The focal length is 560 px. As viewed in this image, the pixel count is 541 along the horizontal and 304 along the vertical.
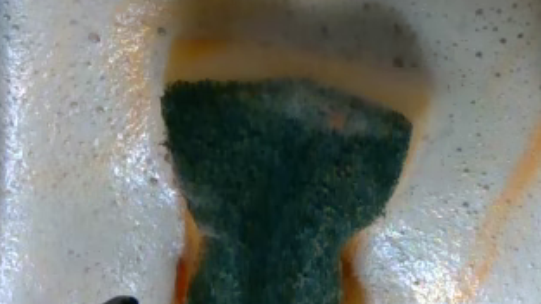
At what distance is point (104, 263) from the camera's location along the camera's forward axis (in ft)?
0.514

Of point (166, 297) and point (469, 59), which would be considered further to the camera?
point (166, 297)

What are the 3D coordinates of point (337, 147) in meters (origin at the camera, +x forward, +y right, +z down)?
(0.111, 0.014, -0.001)

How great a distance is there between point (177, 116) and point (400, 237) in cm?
6.2

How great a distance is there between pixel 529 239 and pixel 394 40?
6.1 centimetres

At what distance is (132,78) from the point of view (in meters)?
0.135

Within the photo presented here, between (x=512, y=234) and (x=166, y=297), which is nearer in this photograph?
(x=512, y=234)

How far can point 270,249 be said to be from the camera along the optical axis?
12.2cm

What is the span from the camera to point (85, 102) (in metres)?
0.139

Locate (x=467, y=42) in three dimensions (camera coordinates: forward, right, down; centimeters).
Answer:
(11.5, 4.2, -2.4)

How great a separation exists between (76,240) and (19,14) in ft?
0.189

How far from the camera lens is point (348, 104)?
0.370ft

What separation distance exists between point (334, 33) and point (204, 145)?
37 millimetres

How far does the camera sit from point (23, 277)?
162 millimetres

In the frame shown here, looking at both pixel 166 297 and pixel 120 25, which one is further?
pixel 166 297

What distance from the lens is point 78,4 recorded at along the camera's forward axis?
0.130 metres

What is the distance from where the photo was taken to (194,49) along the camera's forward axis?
0.424ft

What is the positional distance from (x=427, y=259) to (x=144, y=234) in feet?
0.237

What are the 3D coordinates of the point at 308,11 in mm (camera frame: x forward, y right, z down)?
(121, 8, -30)

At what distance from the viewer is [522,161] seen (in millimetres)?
125
